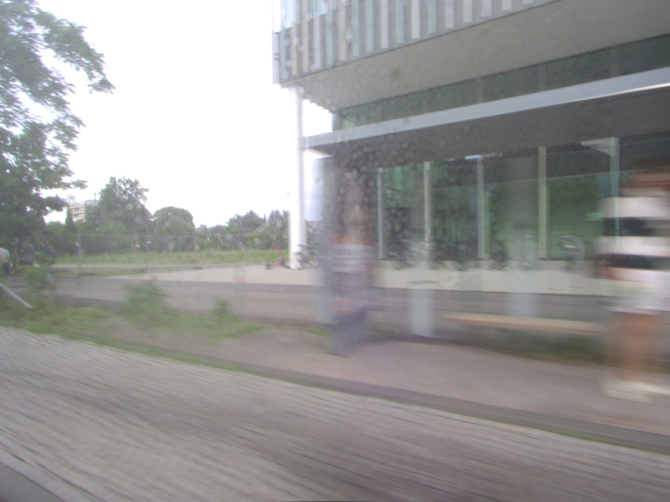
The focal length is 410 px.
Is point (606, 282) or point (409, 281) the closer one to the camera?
point (606, 282)

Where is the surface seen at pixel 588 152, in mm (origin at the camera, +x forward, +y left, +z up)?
(4640, -2787, 1040)

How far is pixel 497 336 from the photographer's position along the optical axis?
18.5ft

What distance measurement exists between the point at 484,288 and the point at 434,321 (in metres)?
4.24

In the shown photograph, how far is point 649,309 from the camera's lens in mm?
3500

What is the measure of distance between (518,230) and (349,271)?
6.88 ft

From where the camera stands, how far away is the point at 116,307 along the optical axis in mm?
9093

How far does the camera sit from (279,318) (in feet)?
24.5

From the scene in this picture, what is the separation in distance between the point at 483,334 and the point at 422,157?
2406 millimetres

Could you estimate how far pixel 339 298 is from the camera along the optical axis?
4.92 metres

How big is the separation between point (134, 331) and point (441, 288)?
7424 mm

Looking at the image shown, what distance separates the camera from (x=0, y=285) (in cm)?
1027

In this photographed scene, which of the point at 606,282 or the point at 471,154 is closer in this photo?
the point at 606,282

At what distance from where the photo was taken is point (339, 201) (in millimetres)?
4919

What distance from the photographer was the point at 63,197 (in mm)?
30069

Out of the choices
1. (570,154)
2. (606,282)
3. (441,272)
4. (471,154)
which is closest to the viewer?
(606,282)

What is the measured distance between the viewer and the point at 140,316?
25.4 feet

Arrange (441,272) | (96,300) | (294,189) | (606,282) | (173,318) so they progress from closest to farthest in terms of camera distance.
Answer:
1. (606,282)
2. (173,318)
3. (96,300)
4. (441,272)
5. (294,189)

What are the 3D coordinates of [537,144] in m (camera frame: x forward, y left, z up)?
(4.74, -2.29, 1.16)

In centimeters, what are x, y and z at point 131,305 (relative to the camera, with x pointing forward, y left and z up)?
(813, 409, -105)

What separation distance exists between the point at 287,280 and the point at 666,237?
1120 centimetres

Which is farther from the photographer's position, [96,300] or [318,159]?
[96,300]

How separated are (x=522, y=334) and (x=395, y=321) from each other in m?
2.28
